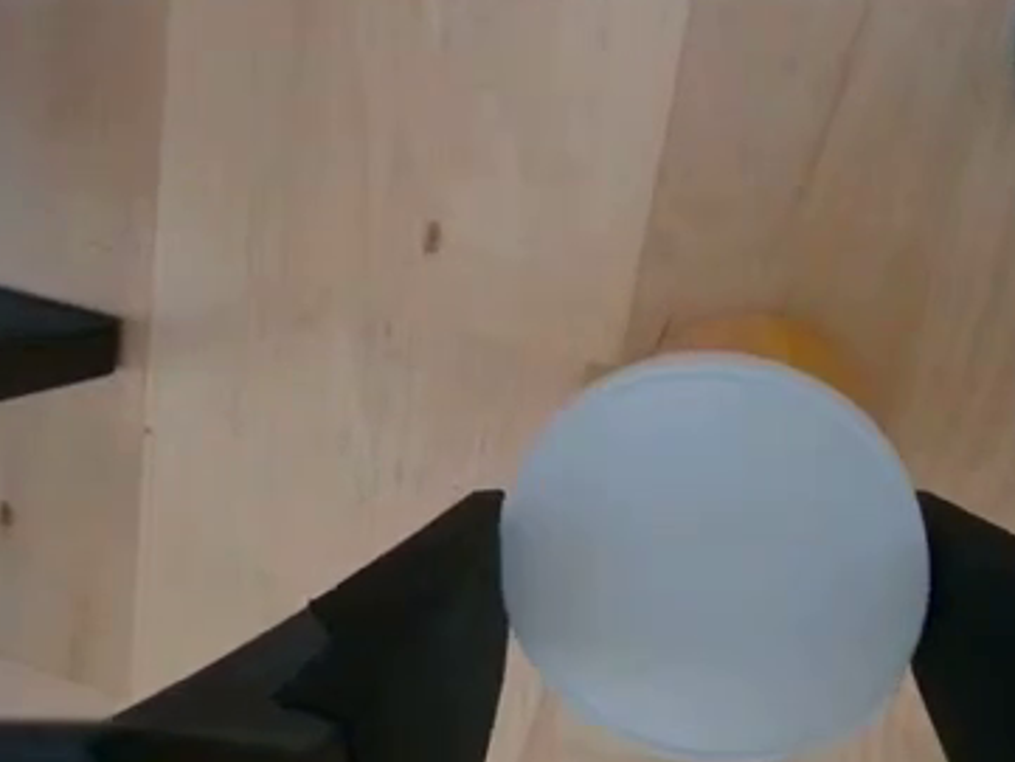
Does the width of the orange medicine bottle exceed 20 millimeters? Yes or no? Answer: yes
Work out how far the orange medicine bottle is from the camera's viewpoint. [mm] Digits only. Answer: 91
